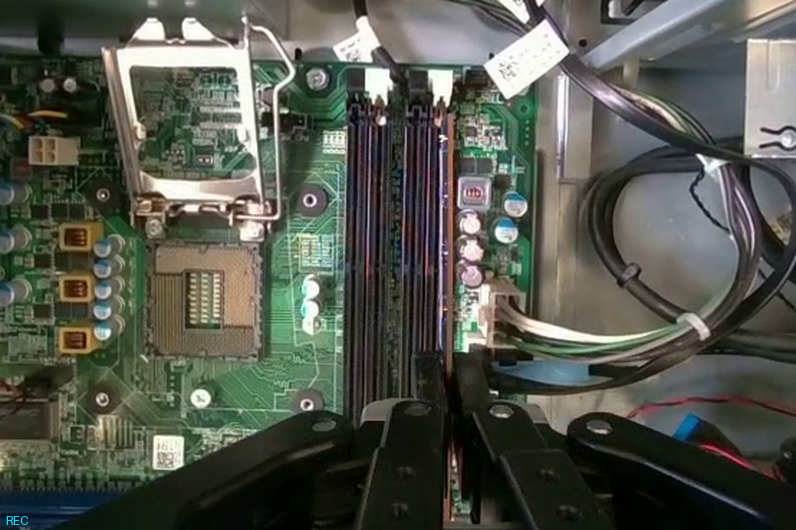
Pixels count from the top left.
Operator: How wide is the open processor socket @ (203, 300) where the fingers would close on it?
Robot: 41 mm
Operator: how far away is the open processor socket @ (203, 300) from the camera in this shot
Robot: 205 mm
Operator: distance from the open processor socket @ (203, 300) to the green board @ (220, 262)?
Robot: 16 mm
